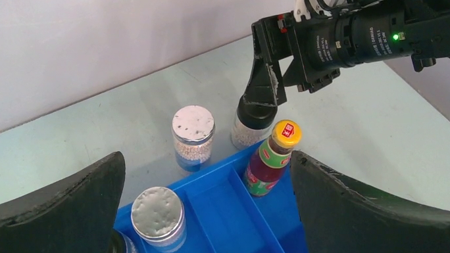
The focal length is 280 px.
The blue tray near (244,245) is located 13 inches from the end effector's fingertips.
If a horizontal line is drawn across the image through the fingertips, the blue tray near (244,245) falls below it.
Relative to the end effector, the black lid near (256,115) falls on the right.
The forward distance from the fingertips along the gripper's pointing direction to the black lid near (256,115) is 8 inches.
